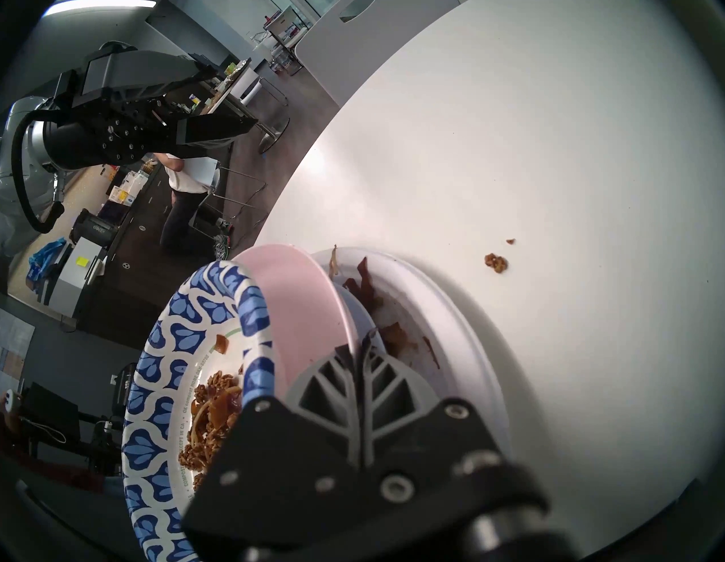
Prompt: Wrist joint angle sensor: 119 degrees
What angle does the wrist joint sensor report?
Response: The wrist joint sensor reports an angle of 119 degrees.

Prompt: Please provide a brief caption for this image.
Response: A robotic gripper handling used dishes at a table

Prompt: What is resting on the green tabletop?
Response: The tabletop is white, not green; dishes and food scraps rest on it.

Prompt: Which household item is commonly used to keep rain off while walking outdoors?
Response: An umbrella

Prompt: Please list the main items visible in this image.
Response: Patterned plate, pink dish, white plate, food scraps, table, robot arm, gripper, chairs

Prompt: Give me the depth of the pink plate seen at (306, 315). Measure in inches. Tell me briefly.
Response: In camera coordinates, the pink plate seen at (306, 315) has a depth of 6.6 inches.

